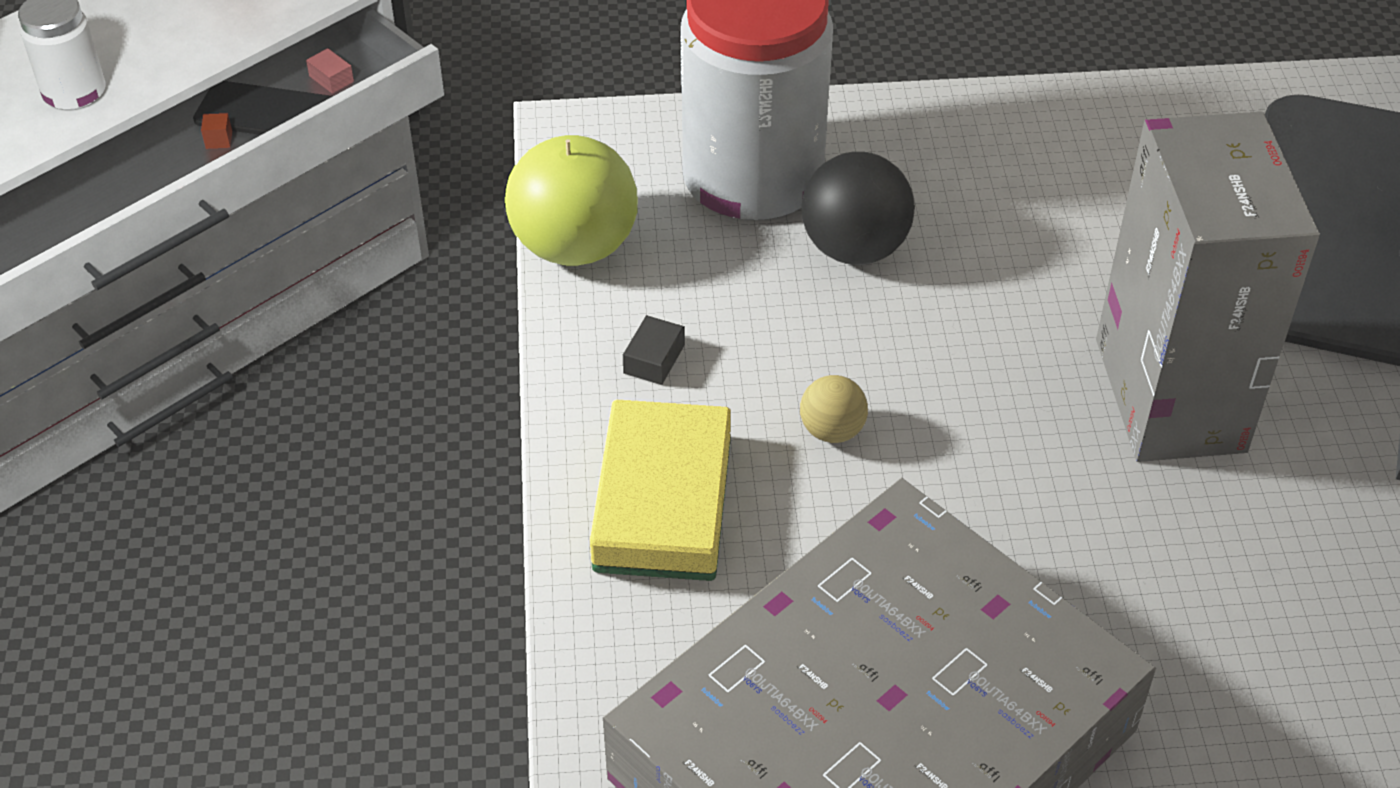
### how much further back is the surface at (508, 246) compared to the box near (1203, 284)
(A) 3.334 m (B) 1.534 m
B

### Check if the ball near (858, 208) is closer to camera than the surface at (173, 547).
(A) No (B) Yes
B

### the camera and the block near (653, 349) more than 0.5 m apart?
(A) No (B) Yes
B

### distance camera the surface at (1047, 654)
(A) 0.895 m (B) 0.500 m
A

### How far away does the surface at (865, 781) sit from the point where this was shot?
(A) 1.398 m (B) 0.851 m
B

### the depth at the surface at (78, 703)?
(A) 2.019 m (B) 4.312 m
A

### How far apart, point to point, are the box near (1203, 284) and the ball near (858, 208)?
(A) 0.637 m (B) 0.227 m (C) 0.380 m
B

